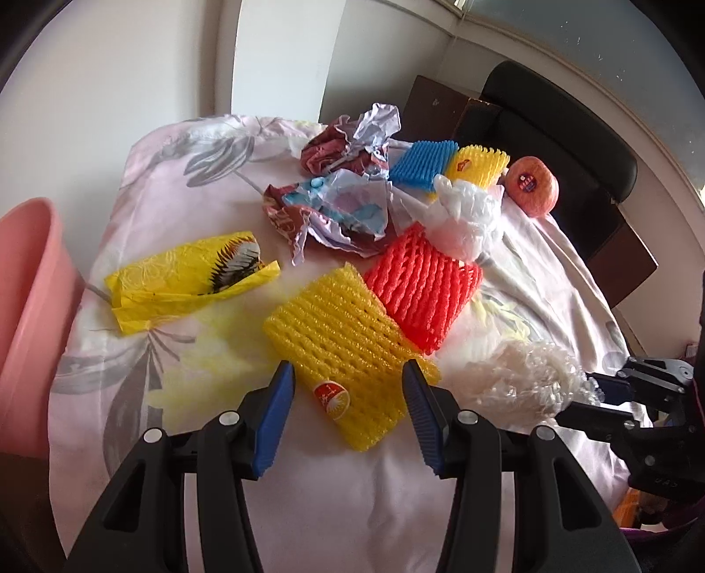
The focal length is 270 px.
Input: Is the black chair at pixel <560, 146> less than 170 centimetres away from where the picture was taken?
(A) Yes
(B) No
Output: A
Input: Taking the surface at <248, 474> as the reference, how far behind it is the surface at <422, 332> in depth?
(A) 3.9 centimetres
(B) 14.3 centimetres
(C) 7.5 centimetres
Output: C
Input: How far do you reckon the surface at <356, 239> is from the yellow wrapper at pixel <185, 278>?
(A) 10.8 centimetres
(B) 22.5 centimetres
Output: A
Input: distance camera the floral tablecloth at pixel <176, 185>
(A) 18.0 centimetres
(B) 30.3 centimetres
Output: A
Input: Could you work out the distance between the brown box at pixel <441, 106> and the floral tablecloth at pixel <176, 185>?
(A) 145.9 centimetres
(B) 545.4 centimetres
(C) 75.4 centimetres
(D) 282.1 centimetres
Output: C
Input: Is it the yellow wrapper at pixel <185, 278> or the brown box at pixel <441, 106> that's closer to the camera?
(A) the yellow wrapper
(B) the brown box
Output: A
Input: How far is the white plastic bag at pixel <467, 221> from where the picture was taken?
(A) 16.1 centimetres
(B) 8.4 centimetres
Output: A
